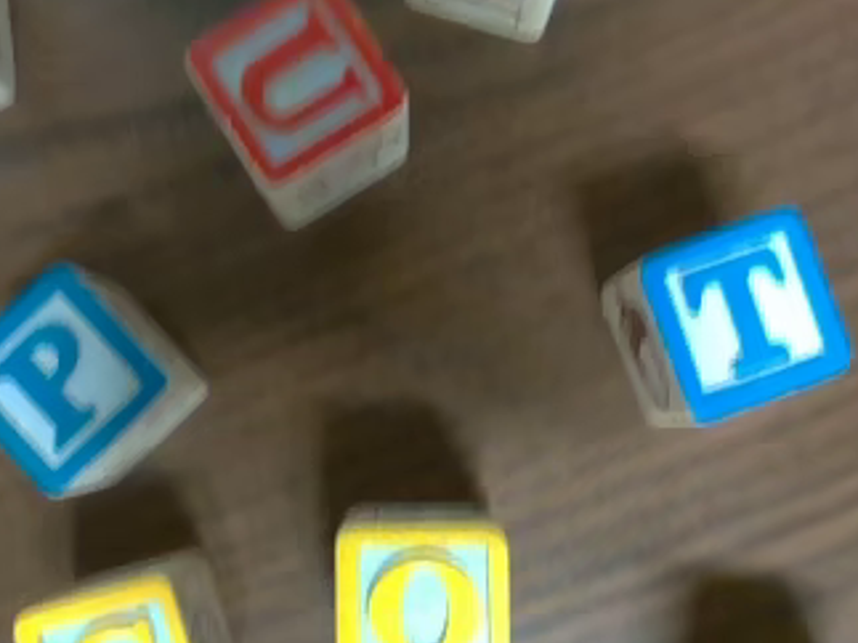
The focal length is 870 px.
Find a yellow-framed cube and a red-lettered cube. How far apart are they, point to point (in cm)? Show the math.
Yellow-framed cube: at (421, 556), depth ≈ 15.0 cm
Red-lettered cube: at (296, 81), depth ≈ 15.1 cm
Gap in the image plane ≈ 8.6 cm
Depth gap = 15.1 − 15.0 = 0.1 cm
Distance = √(gap in the image plane² + depth gap²) = √(8.6² + 0.1²) = 8.6 cm
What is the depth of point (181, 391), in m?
0.161
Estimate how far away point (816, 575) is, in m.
0.179
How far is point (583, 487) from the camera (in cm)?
18.0
